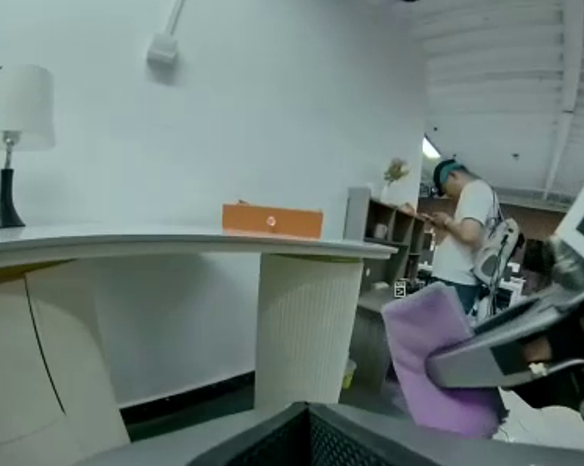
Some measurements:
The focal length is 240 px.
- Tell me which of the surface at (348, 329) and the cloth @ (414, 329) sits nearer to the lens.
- The nearer to the camera, of the surface at (348, 329) and the cloth @ (414, 329), is the cloth @ (414, 329).
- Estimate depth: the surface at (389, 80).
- The depth of the surface at (389, 80) is 151.5 centimetres.
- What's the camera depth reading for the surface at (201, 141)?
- Along the camera's viewing axis, the surface at (201, 141) is 82.4 centimetres out.
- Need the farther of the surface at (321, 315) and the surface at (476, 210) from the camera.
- For the surface at (321, 315) versus the surface at (476, 210), the deeper object is the surface at (476, 210).
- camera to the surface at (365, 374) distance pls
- The camera is separated from the surface at (365, 374) by 112.8 centimetres.
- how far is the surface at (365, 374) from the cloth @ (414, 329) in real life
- Measured point to point, the cloth @ (414, 329) and the surface at (365, 374) are 125.7 centimetres apart.
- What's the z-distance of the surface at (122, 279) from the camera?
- The picture puts the surface at (122, 279) at a depth of 67.0 centimetres.
